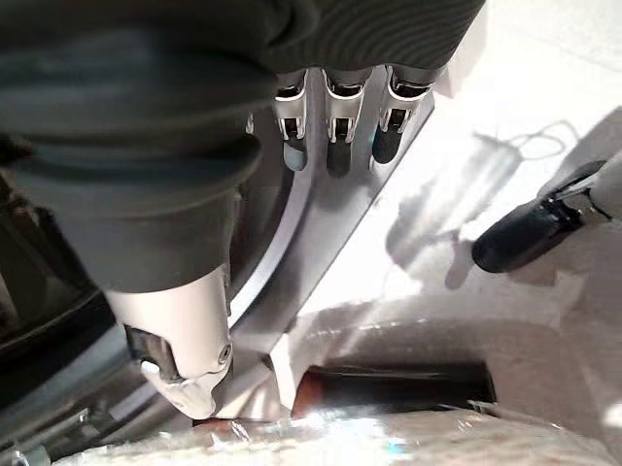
- the spot at (258, 18)/the spot at (515, 394) farther from lens: the spot at (515, 394)
- the spot at (284, 62) depth value: 7.4 cm
- the spot at (621, 261) depth value: 39.5 cm
- viewer distance to the spot at (441, 109): 50.7 cm
- sensor-to-spot at (363, 336) distance: 56.8 cm
